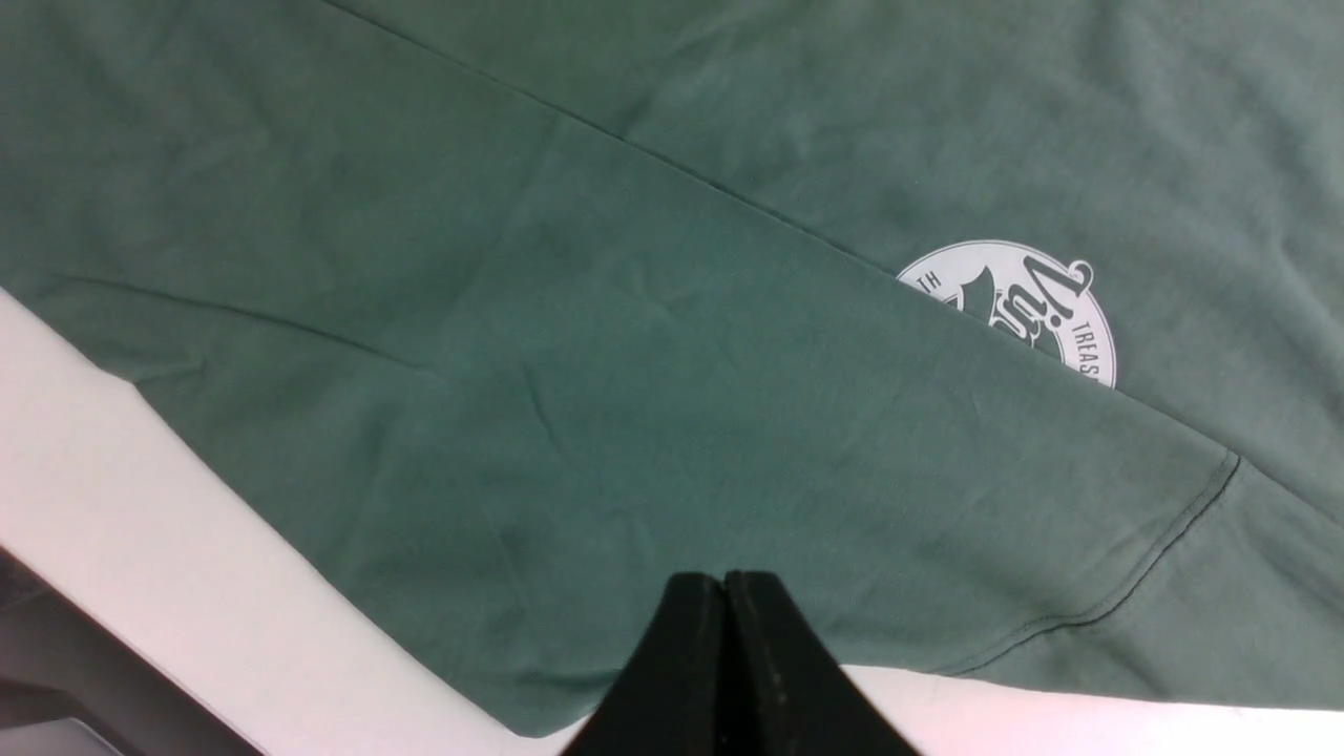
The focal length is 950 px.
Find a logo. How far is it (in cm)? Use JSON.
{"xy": [1024, 292], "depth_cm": 32.7}
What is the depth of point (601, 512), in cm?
32.1
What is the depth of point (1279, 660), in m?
0.306
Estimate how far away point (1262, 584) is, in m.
0.309
